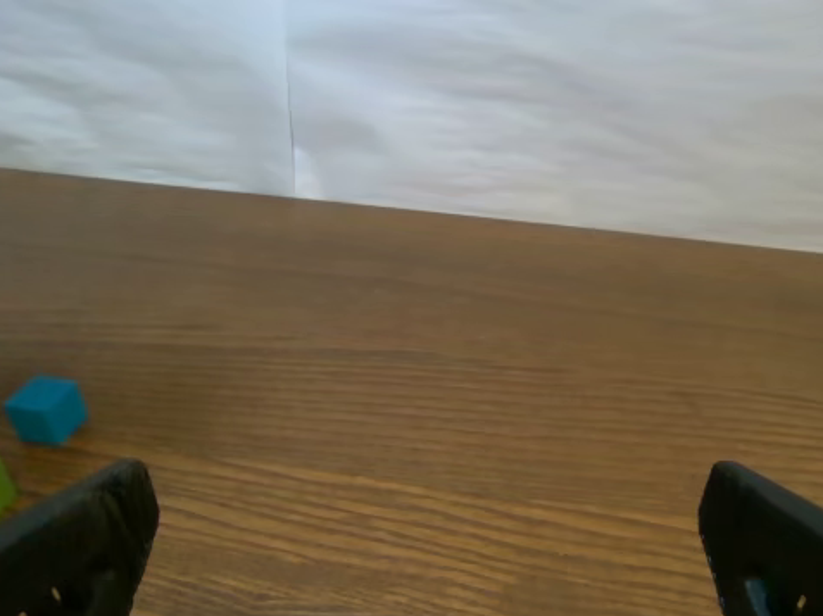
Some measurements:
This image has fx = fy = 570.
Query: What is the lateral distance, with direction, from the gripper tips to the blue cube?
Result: Left: 8.5 inches.
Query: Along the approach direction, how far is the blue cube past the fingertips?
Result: 6.8 inches.
